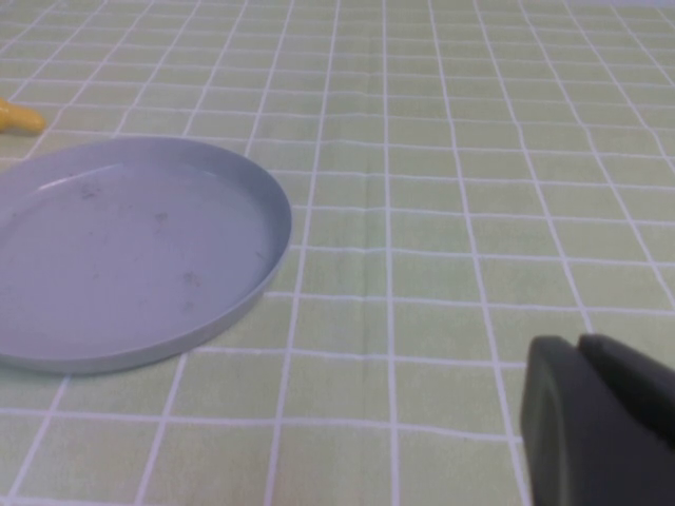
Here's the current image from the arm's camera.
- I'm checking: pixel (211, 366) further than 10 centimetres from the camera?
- yes
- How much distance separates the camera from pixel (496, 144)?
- 47.4 centimetres
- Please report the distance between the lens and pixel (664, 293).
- 35.7 centimetres
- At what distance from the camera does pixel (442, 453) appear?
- 26.9 centimetres
